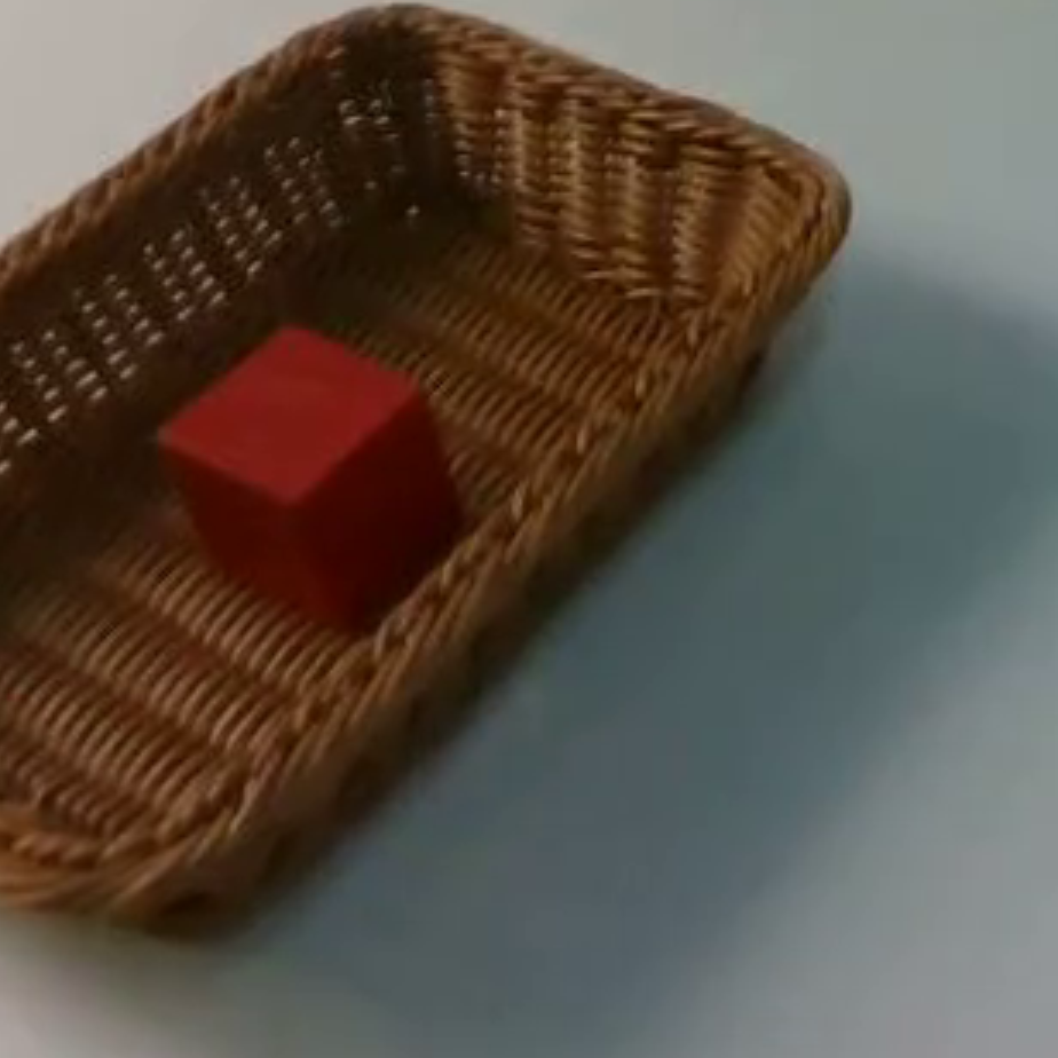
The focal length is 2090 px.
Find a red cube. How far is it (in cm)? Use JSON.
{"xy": [307, 465], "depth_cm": 53.2}
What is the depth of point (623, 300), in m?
0.648
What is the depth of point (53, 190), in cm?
71.7
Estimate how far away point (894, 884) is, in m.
0.499
